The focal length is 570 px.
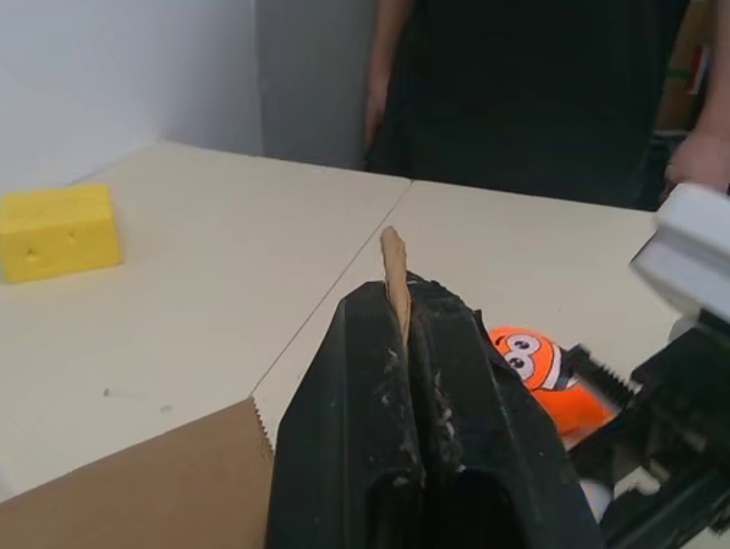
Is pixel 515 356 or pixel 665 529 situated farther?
pixel 515 356

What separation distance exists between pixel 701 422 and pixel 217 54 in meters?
0.881

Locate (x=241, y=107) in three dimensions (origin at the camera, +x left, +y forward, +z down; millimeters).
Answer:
(212, 965, -289)

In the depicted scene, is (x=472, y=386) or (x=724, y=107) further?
(x=724, y=107)

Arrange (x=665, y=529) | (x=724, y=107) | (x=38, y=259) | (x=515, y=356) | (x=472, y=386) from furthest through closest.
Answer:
(x=724, y=107) > (x=38, y=259) > (x=515, y=356) > (x=665, y=529) > (x=472, y=386)

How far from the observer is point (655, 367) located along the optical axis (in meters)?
0.166

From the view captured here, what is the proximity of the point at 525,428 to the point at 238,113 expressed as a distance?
0.974 m

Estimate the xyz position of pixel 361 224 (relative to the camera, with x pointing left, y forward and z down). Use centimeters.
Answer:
(0.3, 60.7, -5.4)

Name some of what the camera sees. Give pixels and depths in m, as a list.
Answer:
- orange carrot toy (540, 372): 0.341 m

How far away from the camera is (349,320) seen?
0.246ft

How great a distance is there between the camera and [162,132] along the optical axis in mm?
816

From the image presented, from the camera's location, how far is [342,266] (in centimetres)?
52.6

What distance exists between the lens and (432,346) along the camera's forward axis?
0.232 feet

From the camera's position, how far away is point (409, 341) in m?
0.075

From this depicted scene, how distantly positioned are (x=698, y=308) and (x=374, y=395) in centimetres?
10.6

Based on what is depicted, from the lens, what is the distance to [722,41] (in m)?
0.739

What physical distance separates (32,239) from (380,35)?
2.004 ft

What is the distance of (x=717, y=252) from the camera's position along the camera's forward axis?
0.431 feet
